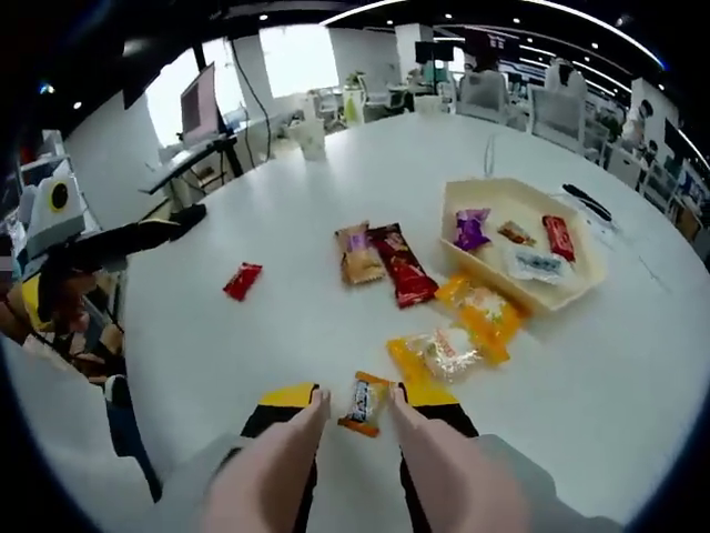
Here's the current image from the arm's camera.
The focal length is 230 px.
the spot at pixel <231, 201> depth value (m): 0.4
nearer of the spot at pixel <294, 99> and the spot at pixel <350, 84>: spot at pixel <350, 84>
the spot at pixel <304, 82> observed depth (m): 3.6
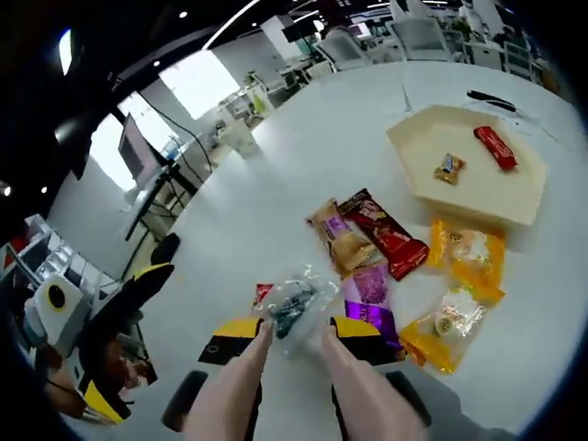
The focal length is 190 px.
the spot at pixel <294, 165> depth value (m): 0.3
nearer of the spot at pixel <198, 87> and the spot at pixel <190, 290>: spot at pixel <190, 290>
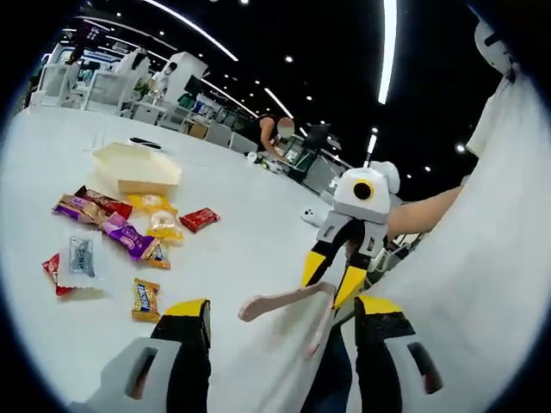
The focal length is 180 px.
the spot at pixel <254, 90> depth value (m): 4.3
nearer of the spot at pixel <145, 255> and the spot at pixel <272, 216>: spot at pixel <145, 255>
